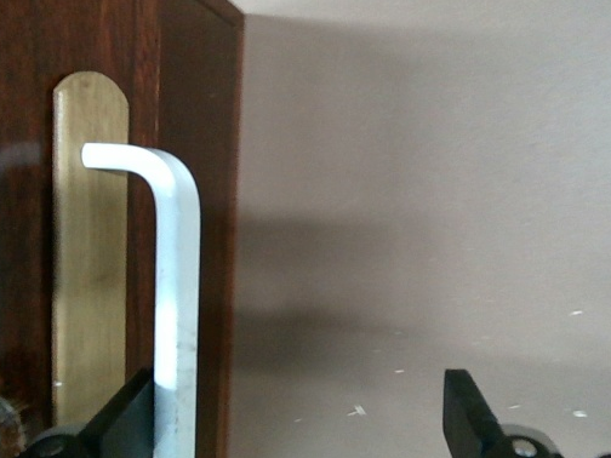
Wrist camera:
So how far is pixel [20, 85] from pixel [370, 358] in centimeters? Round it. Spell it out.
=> Twenty-two centimetres.
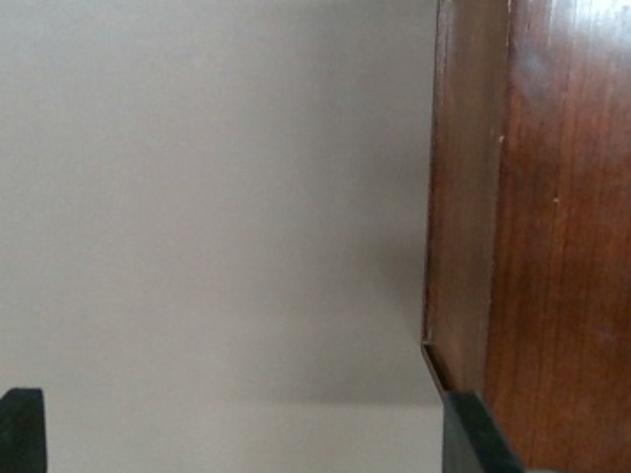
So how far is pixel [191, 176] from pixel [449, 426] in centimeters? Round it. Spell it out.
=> Fifty-two centimetres.
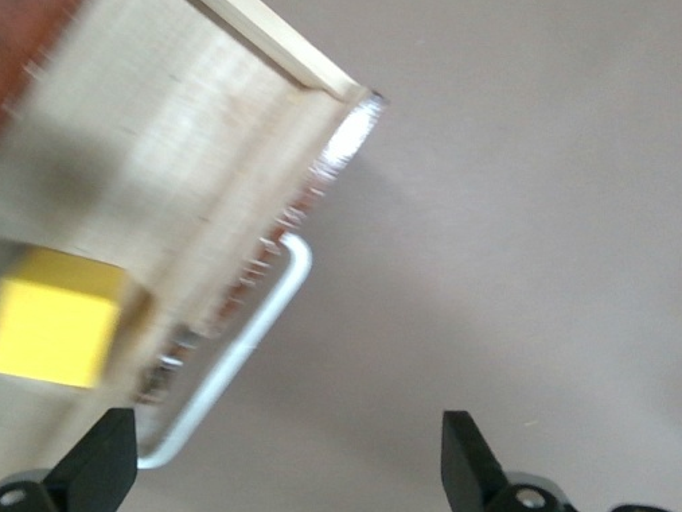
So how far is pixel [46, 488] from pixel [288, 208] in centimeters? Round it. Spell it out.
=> Sixteen centimetres.
